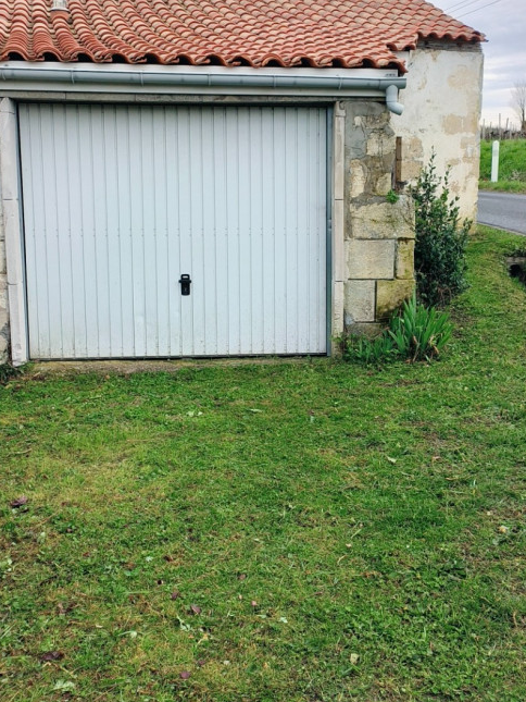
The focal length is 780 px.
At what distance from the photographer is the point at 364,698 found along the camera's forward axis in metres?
3.09

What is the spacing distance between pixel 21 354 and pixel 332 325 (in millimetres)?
2888

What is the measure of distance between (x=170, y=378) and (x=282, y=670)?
13.4 feet

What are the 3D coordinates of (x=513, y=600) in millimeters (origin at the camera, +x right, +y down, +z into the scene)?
(1175, 1159, 3666)

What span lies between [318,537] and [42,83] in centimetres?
461

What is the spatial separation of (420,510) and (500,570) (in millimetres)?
691

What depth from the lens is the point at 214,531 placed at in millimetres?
4345

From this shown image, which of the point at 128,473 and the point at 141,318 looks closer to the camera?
the point at 128,473

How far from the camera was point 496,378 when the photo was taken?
22.1 feet

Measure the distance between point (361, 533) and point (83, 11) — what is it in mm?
6887

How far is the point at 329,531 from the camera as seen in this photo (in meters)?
4.33

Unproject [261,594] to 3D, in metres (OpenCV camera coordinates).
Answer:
(0.00, 1.14, 3.76)

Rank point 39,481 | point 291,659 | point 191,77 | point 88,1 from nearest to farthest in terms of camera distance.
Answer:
1. point 291,659
2. point 39,481
3. point 191,77
4. point 88,1

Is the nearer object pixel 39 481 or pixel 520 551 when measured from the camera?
pixel 520 551

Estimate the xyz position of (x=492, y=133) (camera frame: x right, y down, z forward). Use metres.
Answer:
(11.78, -11.15, 38.82)

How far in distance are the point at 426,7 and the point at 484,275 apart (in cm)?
478

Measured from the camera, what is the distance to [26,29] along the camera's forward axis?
24.5 feet

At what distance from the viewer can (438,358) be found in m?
7.35

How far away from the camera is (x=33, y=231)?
718 centimetres

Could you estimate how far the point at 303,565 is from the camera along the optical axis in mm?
3996

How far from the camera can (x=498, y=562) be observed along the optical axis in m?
4.00

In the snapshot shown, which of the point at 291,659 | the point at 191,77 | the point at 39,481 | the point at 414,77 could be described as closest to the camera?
the point at 291,659

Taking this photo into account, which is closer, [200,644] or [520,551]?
[200,644]
